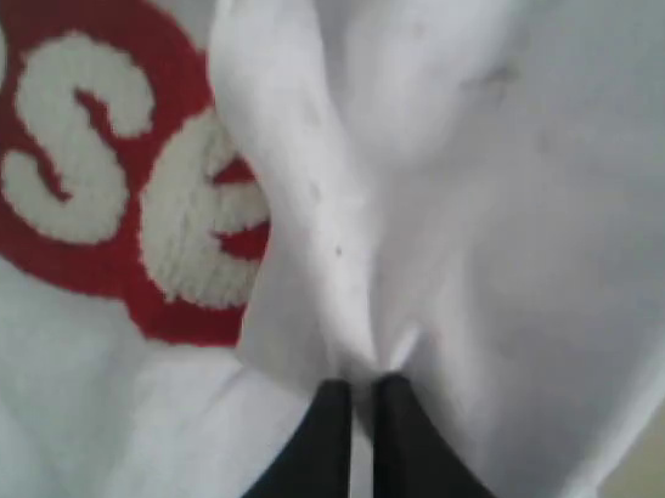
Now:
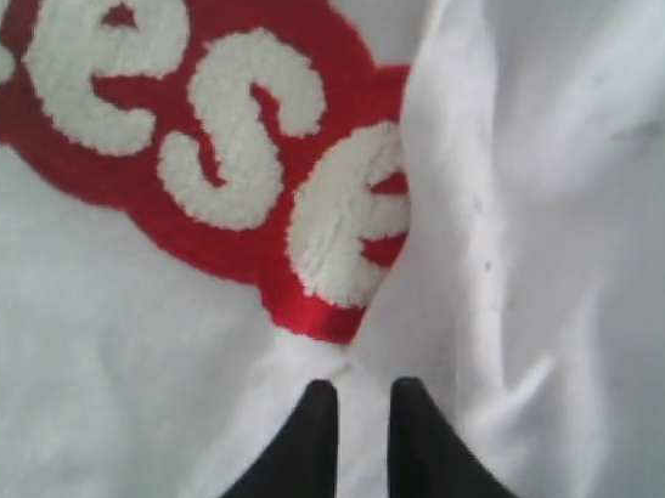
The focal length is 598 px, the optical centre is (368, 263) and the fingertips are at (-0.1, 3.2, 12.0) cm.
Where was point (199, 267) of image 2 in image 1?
[64, 287]
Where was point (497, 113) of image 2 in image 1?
[331, 81]
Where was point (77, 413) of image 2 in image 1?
out of view
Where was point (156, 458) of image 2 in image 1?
[67, 487]
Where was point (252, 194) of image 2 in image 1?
[98, 204]
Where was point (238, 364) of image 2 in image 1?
[122, 383]
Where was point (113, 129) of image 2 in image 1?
out of view
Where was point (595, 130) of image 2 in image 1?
[437, 85]
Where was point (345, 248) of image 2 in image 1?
[200, 246]
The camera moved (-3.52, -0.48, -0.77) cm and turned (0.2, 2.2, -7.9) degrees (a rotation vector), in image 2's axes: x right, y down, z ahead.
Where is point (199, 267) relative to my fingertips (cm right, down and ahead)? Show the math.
In image 1: (64, 287)
Lens distortion: small
Corrected for the turn = (64, 287) rotated by (-0.2, -2.2, 7.9) degrees = (34, 245)
Shift in x = 34 - 199 = -165 px
Pixels from centre = 34 - 368 = -334 px
Depth = (focal length * move right - pixels from centre * move ahead) / shift = (598 * (-3.52) - (-334) * (-0.77)) / (-165) = (-2104.96 - 257.18) / (-165) = -2362.14 / (-165) = 14.3 cm
Right of the camera = (x - centre x) * depth / focal length = (199 - 368) * 14.3 / 598 = -4.0 cm
Down from the camera = (y - centre y) * depth / focal length = (267 - 263) * 14.3 / 598 = 0.1 cm
Offset = (right, down, depth) - fingertips = (-4.0, 0.1, 14.3) - (-0.1, 3.2, 12.0) = (-3.9, -3.1, 2.3) cm
Would closing now pinch that exact spot? no
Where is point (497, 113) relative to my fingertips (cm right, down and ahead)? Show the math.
In image 1: (331, 81)
Lens distortion: small
Corrected for the turn = (331, 81) rotated by (-0.2, -2.2, 7.9) degrees = (333, 78)
Shift in x = 333 - 497 = -164 px
Pixels from centre = 333 - 368 = -35 px
Depth = (focal length * move right - pixels from centre * move ahead) / shift = (598 * (-3.52) - (-35) * (-0.77)) / (-164) = (-2104.96 - 26.95) / (-164) = -2131.91 / (-164) = 13.0 cm
Right of the camera = (x - centre x) * depth / focal length = (497 - 368) * 13.0 / 598 = 2.8 cm
Down from the camera = (y - centre y) * depth / focal length = (113 - 263) * 13.0 / 598 = -3.3 cm
Offset = (right, down, depth) - fingertips = (2.8, -3.3, 13.0) - (-0.1, 3.2, 12.0) = (2.9, -6.5, 1.0) cm
Would closing now pinch that exact spot? no
